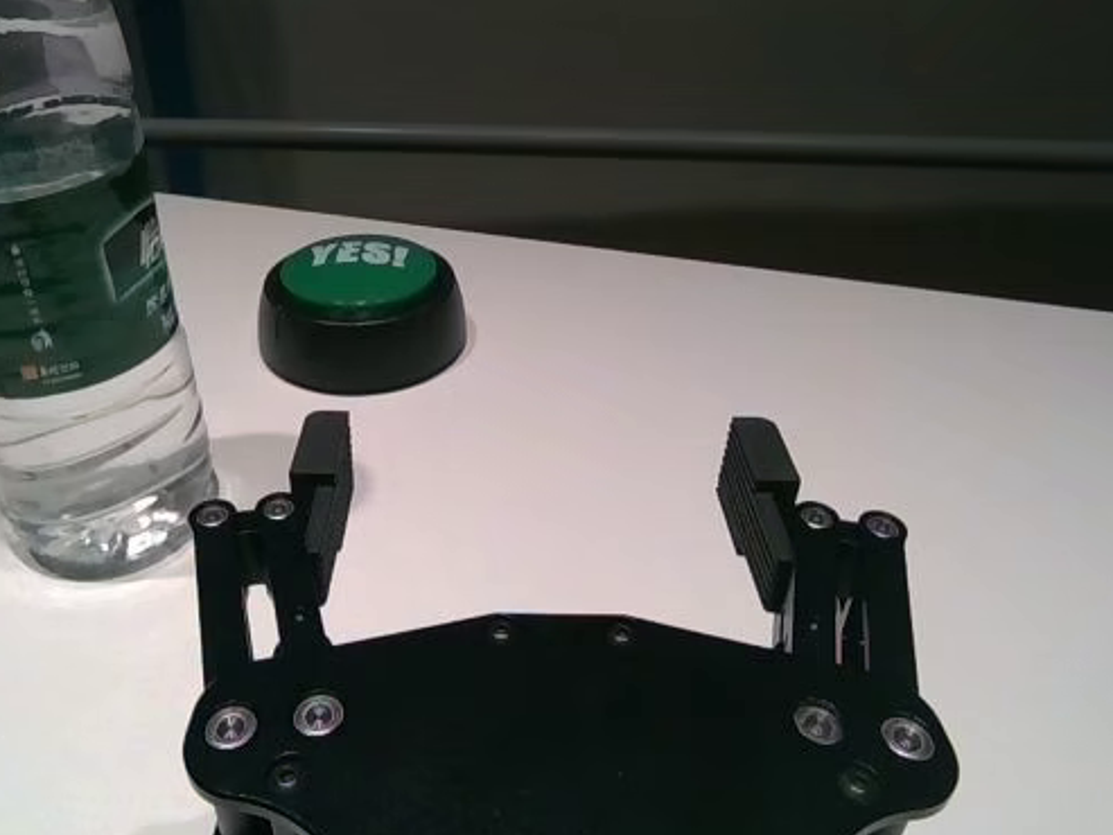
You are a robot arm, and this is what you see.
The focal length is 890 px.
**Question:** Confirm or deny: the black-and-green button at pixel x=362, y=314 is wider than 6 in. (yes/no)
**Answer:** No.

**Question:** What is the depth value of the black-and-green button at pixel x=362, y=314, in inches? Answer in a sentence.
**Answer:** Relative to the camera, the black-and-green button at pixel x=362, y=314 sits at a depth of 13.4 in.

